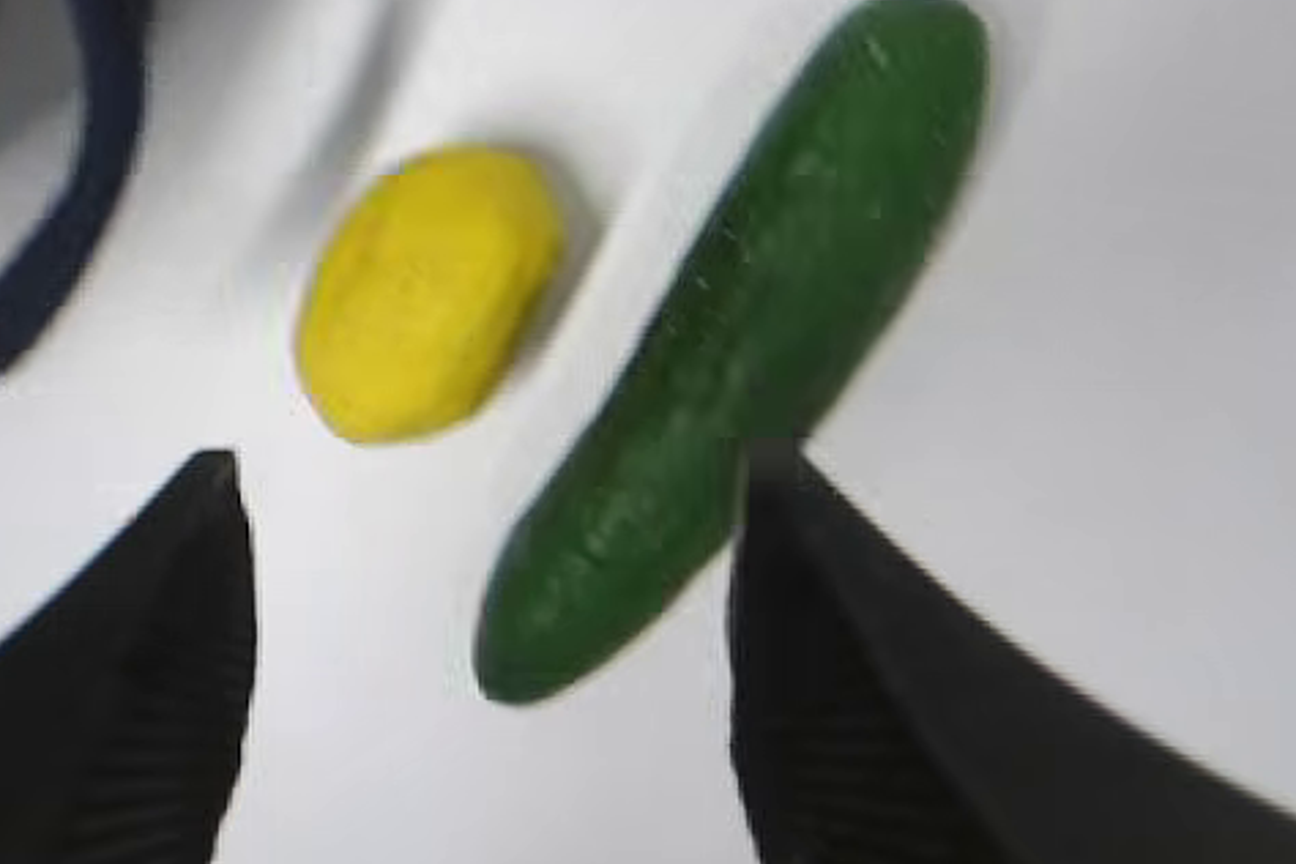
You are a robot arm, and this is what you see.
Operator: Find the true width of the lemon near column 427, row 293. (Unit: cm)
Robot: I'd say 4.5 centimeters.
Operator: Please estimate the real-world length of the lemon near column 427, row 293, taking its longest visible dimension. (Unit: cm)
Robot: I'd guess 6.8 centimeters.
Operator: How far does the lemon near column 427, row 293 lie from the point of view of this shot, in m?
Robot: Roughly 0.265 meters from the viewpoint.
